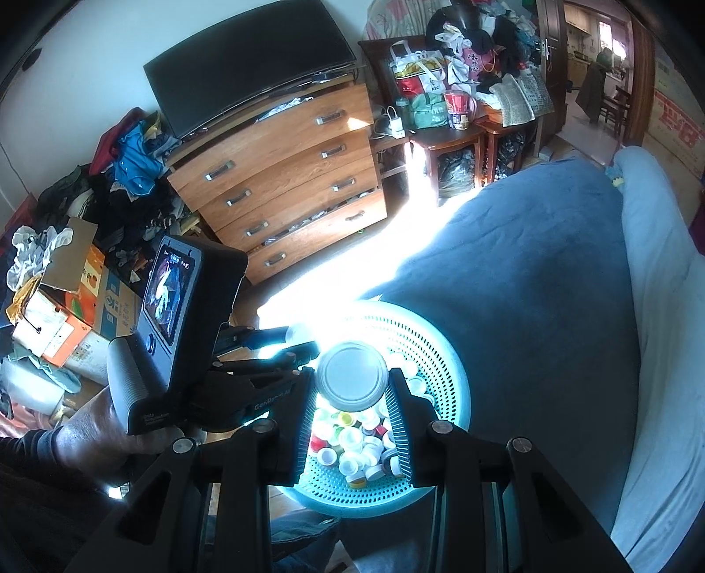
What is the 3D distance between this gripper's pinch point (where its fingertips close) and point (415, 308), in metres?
0.385

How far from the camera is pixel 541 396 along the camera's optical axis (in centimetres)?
35.0

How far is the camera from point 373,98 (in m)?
0.886

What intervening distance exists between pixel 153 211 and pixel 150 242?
0.488 ft

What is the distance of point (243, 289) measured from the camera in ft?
4.206

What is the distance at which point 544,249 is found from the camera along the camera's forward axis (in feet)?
1.586

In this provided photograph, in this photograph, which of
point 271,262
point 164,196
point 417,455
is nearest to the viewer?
point 417,455

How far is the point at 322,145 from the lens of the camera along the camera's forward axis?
827 millimetres

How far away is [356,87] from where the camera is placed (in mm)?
631

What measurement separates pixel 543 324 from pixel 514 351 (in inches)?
3.49

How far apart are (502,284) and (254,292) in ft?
3.591

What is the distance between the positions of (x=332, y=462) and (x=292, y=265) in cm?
104.7

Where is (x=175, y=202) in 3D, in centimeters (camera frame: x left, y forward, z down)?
(67.5, 83.1, -38.2)

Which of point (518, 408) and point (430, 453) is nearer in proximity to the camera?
point (430, 453)

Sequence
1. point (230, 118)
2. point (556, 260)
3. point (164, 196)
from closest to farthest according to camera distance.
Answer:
point (556, 260) < point (230, 118) < point (164, 196)

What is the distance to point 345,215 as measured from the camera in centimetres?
113.6

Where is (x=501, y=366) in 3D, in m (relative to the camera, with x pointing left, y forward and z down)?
(-0.258, 0.396, 0.110)

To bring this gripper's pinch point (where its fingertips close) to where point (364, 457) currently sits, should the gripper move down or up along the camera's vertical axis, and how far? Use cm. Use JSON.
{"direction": "down", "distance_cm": 18.9}

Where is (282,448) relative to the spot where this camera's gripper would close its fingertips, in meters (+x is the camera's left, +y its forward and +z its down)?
(0.021, -0.058, 0.008)

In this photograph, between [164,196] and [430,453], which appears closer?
[430,453]

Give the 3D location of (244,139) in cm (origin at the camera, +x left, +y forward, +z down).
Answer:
(31.4, 65.3, -48.4)

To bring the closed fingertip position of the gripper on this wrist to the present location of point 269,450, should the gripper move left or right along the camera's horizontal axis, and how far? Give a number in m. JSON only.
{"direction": "left", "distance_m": 0.025}

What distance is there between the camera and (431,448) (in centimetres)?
7.3

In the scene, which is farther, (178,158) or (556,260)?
(178,158)

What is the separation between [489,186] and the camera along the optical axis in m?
0.620

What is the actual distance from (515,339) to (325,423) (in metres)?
0.354

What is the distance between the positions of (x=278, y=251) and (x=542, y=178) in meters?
1.053
